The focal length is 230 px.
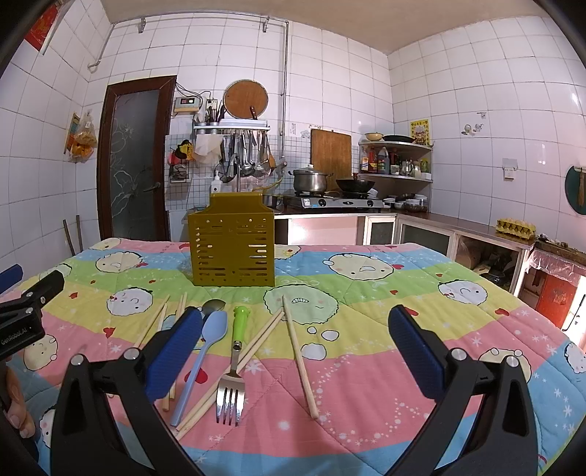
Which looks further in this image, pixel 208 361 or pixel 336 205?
pixel 336 205

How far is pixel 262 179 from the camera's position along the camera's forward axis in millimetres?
1734

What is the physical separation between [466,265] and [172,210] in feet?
7.114

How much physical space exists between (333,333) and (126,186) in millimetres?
1844

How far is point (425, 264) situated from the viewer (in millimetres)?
451

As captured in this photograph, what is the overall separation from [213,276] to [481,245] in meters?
1.692

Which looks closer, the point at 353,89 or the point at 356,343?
the point at 356,343

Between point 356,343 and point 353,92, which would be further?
point 353,92

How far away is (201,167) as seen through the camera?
1.565 meters

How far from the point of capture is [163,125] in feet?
4.486

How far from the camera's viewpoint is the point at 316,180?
152.1 cm

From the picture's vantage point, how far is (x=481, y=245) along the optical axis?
1200mm

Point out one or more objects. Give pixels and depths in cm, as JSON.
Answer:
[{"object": "metal spoon", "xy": [213, 305], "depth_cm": 30.8}, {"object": "quilted cloth", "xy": [366, 366], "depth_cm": 20.1}, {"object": "light blue spoon", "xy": [199, 362], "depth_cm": 19.8}, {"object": "upright yellow-brown slotted utensil holder", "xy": [232, 249], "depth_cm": 37.6}, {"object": "green handle", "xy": [240, 325], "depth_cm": 26.1}]

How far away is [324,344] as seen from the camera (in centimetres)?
24.2

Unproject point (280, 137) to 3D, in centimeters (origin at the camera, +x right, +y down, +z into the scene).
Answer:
(-11.1, -84.9, 173.5)

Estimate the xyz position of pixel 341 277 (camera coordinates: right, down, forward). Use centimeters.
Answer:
(9.2, 7.2, 42.4)

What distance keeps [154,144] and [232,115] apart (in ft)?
2.172

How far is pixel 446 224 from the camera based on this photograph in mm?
1248
